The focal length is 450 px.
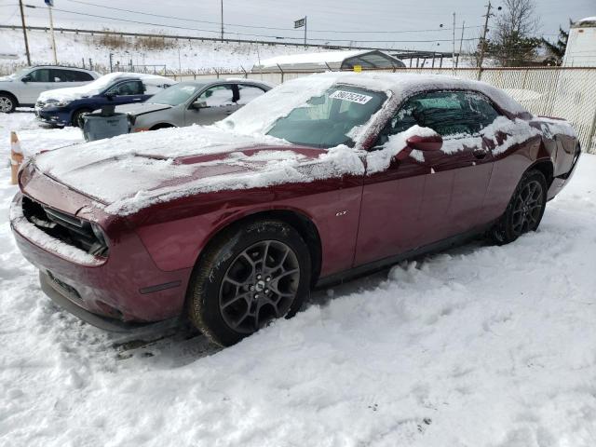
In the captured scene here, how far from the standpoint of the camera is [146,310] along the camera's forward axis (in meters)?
2.21

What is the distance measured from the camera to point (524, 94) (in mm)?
10930

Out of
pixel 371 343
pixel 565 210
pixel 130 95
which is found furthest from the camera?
pixel 130 95

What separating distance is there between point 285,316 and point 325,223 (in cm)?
62

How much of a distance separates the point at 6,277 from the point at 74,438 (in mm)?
1891

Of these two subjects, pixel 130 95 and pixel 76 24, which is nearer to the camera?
pixel 130 95

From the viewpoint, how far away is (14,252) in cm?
365

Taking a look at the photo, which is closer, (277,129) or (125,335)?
(125,335)

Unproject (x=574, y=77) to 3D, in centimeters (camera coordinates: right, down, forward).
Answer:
(603, -318, 978)

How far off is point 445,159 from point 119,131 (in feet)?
17.5

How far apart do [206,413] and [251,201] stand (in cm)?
104

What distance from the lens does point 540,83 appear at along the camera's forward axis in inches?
419

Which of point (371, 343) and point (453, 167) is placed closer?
point (371, 343)

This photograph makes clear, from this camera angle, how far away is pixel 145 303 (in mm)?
2180

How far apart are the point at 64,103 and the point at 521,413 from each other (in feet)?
39.8

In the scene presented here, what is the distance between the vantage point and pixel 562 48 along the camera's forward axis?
34.9 metres

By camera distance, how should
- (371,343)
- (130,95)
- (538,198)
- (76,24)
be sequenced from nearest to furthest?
(371,343)
(538,198)
(130,95)
(76,24)

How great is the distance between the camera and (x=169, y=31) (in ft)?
257

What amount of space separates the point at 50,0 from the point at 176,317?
37.2 m

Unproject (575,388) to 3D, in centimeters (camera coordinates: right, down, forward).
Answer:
(143, 85, 230)

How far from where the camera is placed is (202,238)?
7.34 feet

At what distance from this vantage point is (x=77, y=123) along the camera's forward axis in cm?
1139

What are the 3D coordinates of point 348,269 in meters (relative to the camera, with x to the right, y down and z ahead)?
(0.34, 0.31, 3.00)
